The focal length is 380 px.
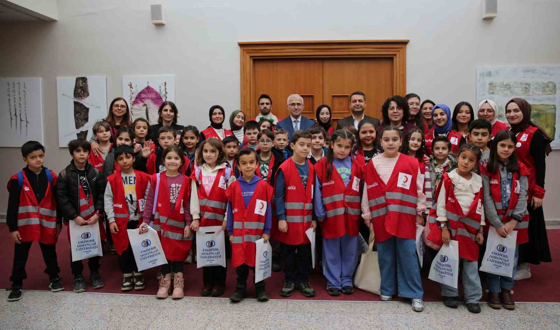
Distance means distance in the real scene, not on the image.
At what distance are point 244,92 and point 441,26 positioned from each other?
9.72 ft

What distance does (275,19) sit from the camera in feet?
18.0

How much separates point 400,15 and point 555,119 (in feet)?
8.68

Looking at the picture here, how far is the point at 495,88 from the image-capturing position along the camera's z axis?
5.35 metres

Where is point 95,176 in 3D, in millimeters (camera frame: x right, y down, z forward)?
(-1659, 99, 3402)

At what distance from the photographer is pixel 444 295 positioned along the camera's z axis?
2.98m

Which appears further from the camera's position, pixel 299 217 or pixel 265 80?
pixel 265 80

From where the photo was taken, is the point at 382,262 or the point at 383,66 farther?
the point at 383,66

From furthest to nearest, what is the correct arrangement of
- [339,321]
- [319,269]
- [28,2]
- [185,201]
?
[28,2]
[319,269]
[185,201]
[339,321]

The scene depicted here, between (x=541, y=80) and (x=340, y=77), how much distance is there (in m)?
2.82

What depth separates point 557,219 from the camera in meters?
5.49

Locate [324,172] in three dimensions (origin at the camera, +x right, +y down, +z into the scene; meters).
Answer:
(0.38, 0.07, 3.22)

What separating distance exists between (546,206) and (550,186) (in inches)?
11.6

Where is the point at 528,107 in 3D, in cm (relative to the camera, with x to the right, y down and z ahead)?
(222, -52, 338)

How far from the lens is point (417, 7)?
5.37 metres

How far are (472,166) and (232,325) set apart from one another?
214cm

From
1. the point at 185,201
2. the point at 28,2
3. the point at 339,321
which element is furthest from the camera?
the point at 28,2

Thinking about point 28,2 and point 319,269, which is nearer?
point 319,269

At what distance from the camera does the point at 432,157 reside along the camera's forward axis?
343 cm

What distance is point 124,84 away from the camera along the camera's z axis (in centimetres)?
571

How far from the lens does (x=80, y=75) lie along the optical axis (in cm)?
581

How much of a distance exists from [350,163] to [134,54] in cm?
406

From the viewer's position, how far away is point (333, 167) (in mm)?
3209
